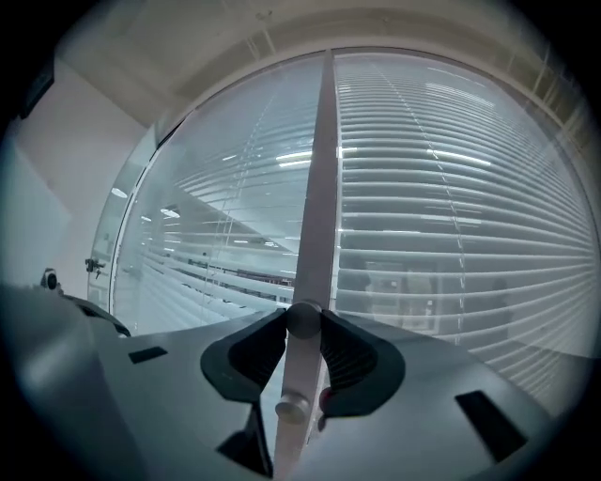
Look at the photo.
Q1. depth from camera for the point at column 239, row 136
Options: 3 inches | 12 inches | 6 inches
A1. 12 inches

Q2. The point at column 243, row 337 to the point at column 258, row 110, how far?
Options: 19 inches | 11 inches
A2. 19 inches

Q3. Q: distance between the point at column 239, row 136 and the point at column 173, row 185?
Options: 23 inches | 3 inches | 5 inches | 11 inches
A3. 11 inches

